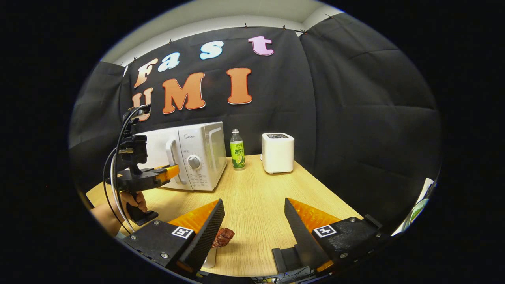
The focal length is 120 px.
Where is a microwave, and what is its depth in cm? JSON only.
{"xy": [188, 146], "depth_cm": 33.0}
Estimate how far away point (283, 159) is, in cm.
46.9
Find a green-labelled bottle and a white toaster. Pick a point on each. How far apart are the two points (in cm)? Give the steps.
Green-labelled bottle: pixel (235, 141), depth ≈ 54.8 cm
White toaster: pixel (277, 142), depth ≈ 45.5 cm
Gap across the image ≈ 16.9 cm
Depth gap = 54.8 − 45.5 = 9.3 cm
Distance = √(gap across the image² + depth gap²) = √(16.9² + 9.3²) = 19.3 cm
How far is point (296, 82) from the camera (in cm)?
70.3
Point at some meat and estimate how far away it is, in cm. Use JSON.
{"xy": [225, 235], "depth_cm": 12.2}
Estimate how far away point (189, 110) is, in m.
0.710
